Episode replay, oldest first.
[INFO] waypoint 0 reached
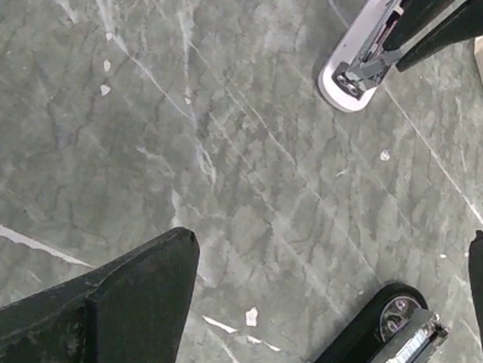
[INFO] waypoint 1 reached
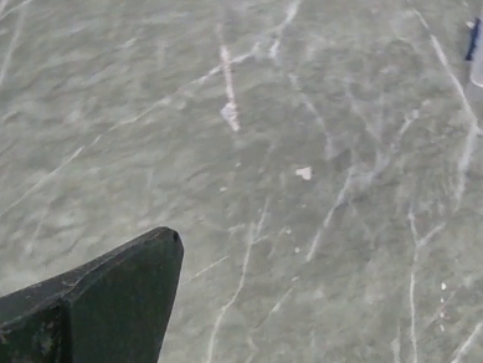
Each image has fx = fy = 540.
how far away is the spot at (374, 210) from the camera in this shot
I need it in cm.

40.3

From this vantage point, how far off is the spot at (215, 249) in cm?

40.9

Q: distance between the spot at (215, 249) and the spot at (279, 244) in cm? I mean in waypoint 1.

4.7

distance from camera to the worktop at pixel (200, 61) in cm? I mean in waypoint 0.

26.3

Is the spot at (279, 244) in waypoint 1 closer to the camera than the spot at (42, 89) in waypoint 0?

no

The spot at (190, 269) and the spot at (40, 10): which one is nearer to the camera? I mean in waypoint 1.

spot at (190, 269)

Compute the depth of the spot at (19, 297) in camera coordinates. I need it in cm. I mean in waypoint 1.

10.5

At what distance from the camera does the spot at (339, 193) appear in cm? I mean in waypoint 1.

41.2

